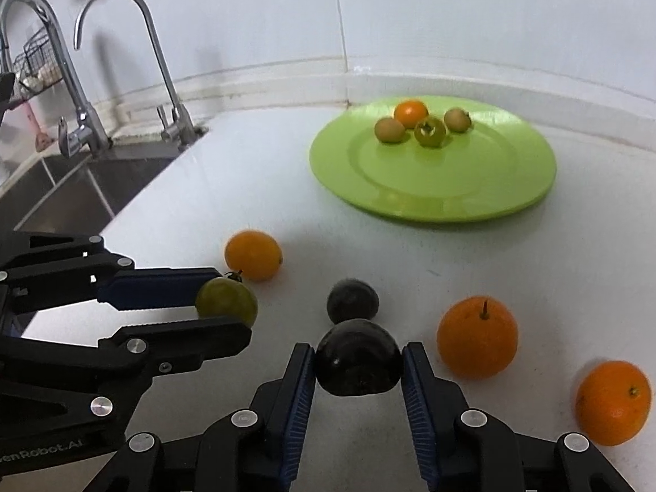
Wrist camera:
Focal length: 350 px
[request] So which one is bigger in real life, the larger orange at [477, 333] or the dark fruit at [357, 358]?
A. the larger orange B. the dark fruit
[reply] A.
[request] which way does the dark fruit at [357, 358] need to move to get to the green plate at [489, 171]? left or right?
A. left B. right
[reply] B.
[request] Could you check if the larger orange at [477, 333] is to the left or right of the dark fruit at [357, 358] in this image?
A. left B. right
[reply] B.
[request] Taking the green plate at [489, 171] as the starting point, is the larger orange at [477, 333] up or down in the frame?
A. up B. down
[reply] B.
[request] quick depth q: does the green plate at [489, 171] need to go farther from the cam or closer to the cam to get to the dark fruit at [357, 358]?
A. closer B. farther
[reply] A.
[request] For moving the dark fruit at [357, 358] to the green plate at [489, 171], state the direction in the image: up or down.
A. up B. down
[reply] A.
